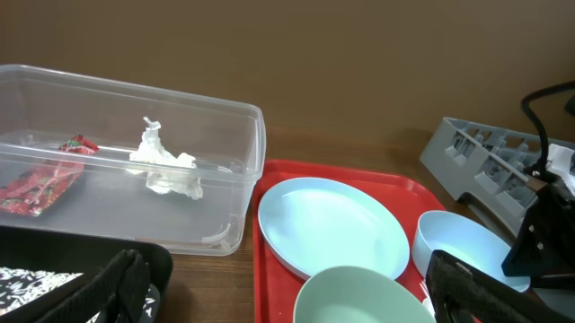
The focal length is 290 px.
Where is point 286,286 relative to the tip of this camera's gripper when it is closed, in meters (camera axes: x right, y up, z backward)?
(-0.001, -0.089, -0.192)

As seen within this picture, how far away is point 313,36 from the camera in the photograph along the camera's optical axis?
53.3cm

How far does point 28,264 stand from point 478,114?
796 millimetres

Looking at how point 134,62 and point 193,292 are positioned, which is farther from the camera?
point 134,62

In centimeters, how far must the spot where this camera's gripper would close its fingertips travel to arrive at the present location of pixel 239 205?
21.2

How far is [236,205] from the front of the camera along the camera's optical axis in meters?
0.307

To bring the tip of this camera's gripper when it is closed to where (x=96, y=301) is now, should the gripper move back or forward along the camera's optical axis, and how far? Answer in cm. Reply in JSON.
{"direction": "back", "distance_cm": 2.4}

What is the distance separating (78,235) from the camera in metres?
0.238

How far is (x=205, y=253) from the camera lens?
0.980 ft

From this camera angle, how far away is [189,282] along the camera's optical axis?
271 mm

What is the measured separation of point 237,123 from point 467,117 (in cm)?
54.2

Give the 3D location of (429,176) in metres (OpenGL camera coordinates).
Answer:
(0.279, -0.028, -0.576)

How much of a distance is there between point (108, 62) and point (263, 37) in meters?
0.283

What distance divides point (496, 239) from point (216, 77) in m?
0.510

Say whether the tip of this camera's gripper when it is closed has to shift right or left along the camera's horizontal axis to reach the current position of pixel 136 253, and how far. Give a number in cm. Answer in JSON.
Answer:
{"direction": "left", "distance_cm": 4.6}

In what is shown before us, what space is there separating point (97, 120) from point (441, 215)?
47.5 centimetres

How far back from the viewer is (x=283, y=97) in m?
0.589

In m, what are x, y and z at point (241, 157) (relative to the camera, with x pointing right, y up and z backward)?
(-0.072, 0.008, -0.444)

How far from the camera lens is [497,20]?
21.72 inches

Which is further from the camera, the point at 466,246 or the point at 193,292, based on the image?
the point at 466,246

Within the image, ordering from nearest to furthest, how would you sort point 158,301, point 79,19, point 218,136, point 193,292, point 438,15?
point 158,301 < point 193,292 < point 218,136 < point 79,19 < point 438,15

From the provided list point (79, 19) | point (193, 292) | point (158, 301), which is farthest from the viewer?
point (79, 19)

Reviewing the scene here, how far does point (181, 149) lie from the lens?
43.0 cm

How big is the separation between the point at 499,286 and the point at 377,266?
282 millimetres

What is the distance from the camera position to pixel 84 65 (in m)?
0.519

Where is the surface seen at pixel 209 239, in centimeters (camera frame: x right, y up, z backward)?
(-8.5, -8.3, -31.3)

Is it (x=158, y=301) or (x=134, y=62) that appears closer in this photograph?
(x=158, y=301)
